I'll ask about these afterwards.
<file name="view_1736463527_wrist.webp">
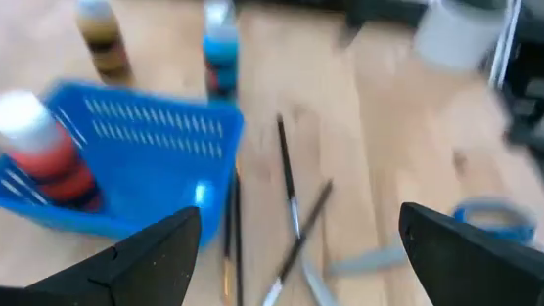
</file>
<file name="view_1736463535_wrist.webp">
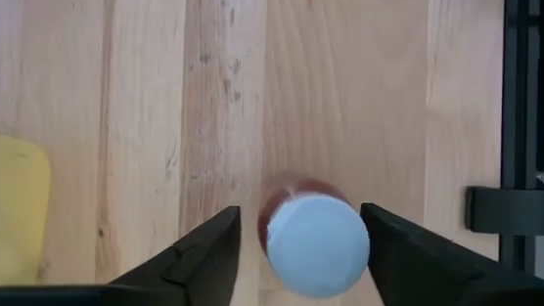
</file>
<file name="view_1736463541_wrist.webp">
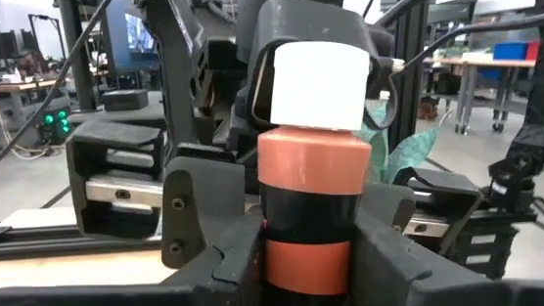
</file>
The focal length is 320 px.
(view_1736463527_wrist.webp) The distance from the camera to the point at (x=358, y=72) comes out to 0.403 meters.
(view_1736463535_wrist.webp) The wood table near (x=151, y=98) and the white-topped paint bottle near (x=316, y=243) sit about 0.140 meters from each other.
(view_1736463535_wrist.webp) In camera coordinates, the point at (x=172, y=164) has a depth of 0.184 meters.
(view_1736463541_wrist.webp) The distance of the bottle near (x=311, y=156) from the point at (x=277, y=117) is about 0.016 meters.
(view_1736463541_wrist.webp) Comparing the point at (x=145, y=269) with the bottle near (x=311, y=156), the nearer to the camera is the bottle near (x=311, y=156).
